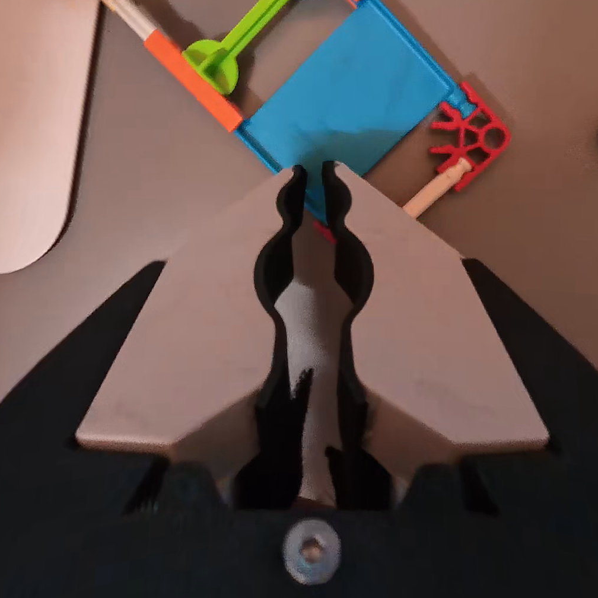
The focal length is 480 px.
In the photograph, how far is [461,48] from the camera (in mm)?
136

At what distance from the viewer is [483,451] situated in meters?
0.066

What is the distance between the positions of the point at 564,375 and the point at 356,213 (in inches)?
2.08

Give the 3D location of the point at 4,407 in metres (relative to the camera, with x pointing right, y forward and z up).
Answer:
(-0.041, 0.073, -0.014)

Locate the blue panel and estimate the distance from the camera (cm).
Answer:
(348, 93), 14.0 cm

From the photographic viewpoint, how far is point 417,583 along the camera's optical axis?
52 millimetres

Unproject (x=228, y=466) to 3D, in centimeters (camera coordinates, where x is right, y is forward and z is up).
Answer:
(-1.0, 7.6, -2.4)

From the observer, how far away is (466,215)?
0.491 ft

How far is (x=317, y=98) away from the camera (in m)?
0.141

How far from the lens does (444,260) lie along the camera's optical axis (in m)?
0.094

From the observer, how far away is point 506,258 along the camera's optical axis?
151 millimetres

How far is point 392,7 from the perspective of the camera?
0.444 feet
